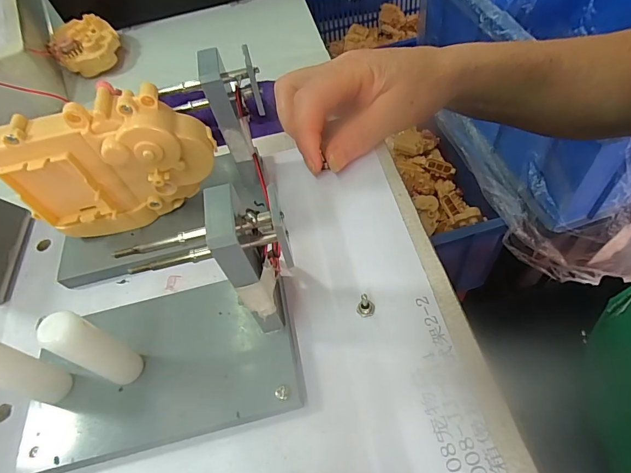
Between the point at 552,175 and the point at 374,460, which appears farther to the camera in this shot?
the point at 552,175

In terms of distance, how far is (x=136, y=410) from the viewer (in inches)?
6.98

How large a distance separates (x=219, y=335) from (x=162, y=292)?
52 mm

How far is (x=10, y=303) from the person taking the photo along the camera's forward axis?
0.23m

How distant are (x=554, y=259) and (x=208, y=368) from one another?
0.64 meters

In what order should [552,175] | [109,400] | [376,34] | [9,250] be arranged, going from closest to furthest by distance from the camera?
[109,400], [9,250], [552,175], [376,34]

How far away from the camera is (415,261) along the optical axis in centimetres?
20.6

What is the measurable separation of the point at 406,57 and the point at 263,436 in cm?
23.5

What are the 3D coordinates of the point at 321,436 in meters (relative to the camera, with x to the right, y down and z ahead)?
(0.003, 0.085, 0.167)

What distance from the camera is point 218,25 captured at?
53.0 centimetres

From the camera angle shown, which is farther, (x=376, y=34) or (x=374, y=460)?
(x=376, y=34)

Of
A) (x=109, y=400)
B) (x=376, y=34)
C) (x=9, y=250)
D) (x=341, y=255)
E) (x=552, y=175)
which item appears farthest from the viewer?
(x=376, y=34)

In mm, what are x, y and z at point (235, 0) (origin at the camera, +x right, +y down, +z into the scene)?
(-109, -326, 553)

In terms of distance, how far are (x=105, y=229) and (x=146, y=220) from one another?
0.02 meters

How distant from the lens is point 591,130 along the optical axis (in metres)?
0.34

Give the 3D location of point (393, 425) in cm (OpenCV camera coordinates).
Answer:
(3.3, 8.0, 16.5)

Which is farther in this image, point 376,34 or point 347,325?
point 376,34

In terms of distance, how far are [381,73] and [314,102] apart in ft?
0.16

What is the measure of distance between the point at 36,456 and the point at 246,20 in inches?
20.41

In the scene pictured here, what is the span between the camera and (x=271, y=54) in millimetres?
472

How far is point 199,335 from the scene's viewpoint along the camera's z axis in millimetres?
190

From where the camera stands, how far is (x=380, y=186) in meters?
0.24

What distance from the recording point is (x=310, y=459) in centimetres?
16.3
